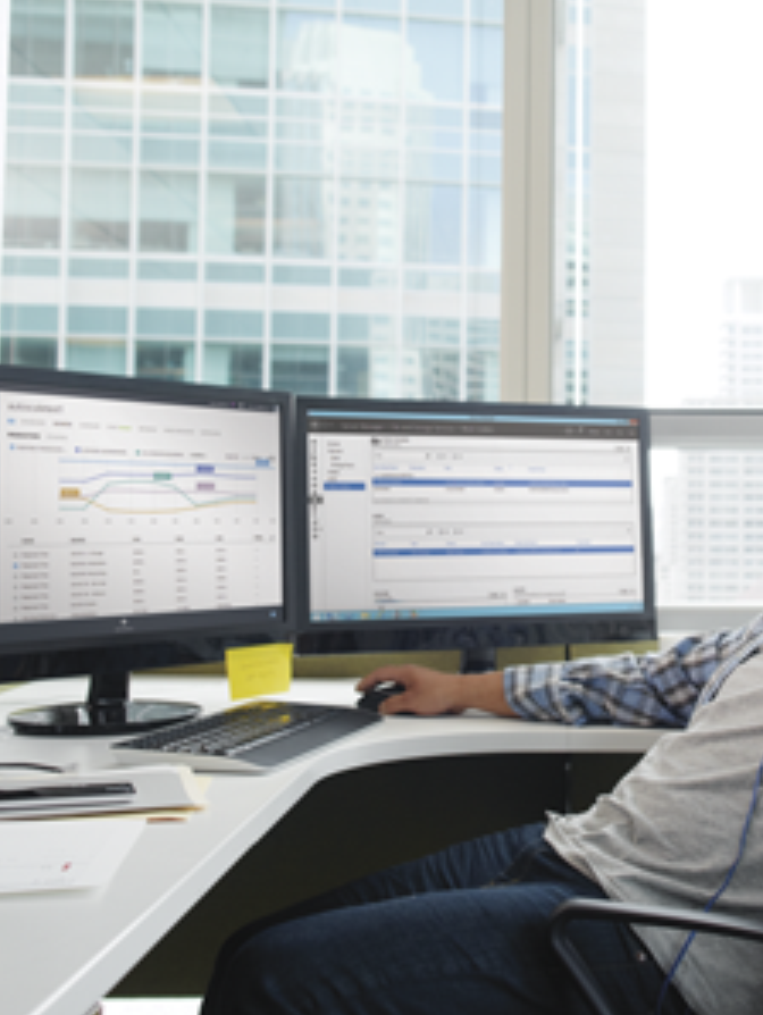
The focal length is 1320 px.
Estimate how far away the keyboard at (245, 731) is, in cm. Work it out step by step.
Opposite edges: (112, 746), (378, 716)
Actual size: about 30.3 cm
Size in the image = sqrt((378 - 112)^2 + (746 - 716)^2) = 268 px
Distance = focal length * actual size / size in the image = 1320 * 30.3 / 268 = 149.2 cm
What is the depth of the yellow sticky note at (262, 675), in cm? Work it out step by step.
Opposite edges: (226, 672), (292, 672)
Actual size: about 8.8 cm
Size in the image = 292 - 226 = 66 px
Distance = focal length * actual size / size in the image = 1320 * 8.8 / 66 = 176.0 cm
